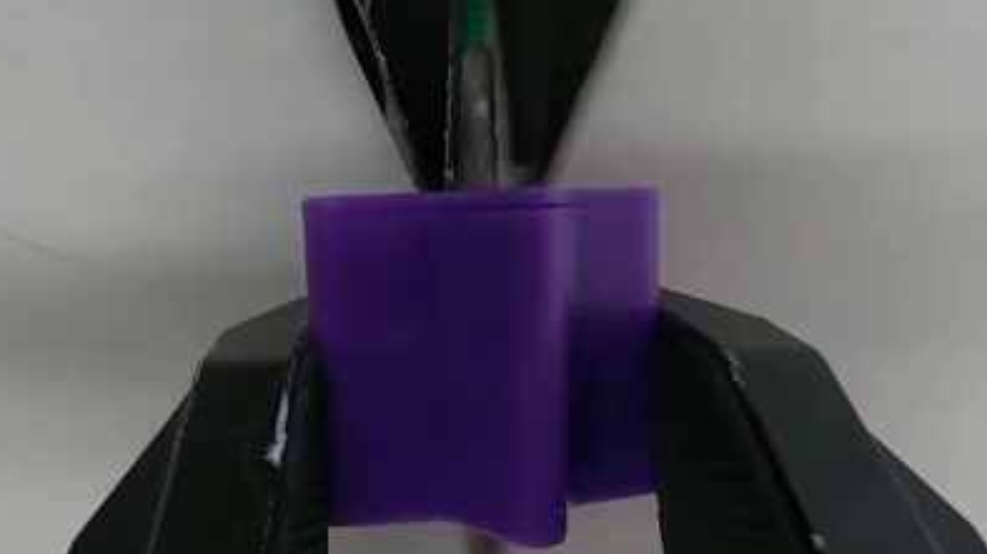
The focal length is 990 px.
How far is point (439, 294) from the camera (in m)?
0.082
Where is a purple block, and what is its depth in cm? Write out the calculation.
Position in the image: (479, 317)
Opposite edges: (479, 192), (489, 533)
Size in pixels = √((489 − 479)² + (533 − 192)²) = 341 px
True size ≈ 2.9 cm
Distance from the camera = focal length × true size ÷ size in pixels = 990 × 2.9 ÷ 341 = 8.4 cm
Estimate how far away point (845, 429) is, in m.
0.067
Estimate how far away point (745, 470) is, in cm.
6.7
